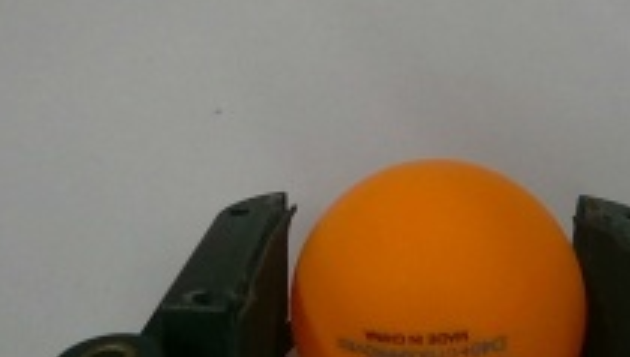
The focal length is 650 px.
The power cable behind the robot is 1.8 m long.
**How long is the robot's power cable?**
1.8 m

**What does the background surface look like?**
Plain, pale grey

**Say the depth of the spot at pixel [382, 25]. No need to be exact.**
about 14 cm

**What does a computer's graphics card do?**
It processes and produces the images shown on the screen.

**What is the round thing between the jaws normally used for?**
It looks like a ping-pong ball, which is used for playing table tennis.

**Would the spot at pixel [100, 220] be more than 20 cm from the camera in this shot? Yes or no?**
no

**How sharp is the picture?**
Somewhat soft and low-resolution

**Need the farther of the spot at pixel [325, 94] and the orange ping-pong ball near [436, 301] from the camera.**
the spot at pixel [325, 94]

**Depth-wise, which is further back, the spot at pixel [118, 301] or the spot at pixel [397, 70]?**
the spot at pixel [397, 70]

